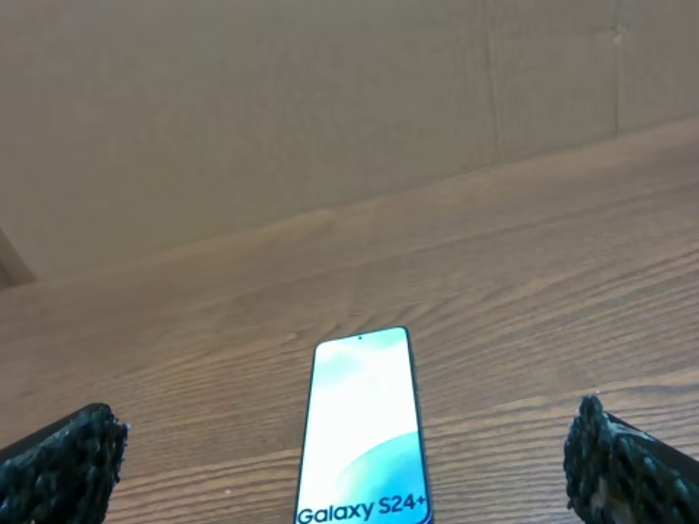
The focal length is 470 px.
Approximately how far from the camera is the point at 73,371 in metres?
0.45

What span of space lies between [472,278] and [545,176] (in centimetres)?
20.7

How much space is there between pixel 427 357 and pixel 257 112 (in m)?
0.38

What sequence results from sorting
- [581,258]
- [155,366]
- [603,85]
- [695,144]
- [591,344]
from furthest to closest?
[603,85] → [695,144] → [155,366] → [581,258] → [591,344]

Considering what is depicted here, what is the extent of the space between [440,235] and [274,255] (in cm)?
19.2

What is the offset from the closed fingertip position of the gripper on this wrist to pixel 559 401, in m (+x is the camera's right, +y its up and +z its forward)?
(0.127, -0.049, 0.186)

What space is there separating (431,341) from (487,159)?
0.33 metres

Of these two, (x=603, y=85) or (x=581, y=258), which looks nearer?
(x=581, y=258)

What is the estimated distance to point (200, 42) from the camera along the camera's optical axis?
0.53 m

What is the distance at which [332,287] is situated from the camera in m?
0.46

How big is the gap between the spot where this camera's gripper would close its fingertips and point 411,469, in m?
0.19

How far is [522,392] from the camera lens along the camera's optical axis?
0.29 metres

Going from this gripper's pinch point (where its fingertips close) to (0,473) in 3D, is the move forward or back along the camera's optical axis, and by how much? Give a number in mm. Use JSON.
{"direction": "back", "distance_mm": 29}

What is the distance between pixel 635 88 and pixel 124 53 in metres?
0.60

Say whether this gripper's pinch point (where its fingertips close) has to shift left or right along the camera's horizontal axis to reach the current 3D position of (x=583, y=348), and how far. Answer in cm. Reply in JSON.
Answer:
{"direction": "right", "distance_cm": 15.6}

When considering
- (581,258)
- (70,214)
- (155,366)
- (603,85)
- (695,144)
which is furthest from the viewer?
(70,214)

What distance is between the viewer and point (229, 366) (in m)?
0.40

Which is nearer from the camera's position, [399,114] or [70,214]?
[399,114]

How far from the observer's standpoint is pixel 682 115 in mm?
575

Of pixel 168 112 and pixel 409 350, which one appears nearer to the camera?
pixel 409 350

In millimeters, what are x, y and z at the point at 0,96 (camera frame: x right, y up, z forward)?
(-414, 196, 558)

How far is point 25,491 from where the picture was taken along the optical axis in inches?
2.77

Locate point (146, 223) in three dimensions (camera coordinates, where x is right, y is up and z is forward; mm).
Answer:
(-274, 52, 639)

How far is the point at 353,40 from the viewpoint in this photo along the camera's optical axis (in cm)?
53.2

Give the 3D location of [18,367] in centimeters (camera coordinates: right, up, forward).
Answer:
(-34.5, -11.0, 48.9)

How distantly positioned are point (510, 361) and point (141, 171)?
0.50 meters

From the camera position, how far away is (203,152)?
1.944 ft
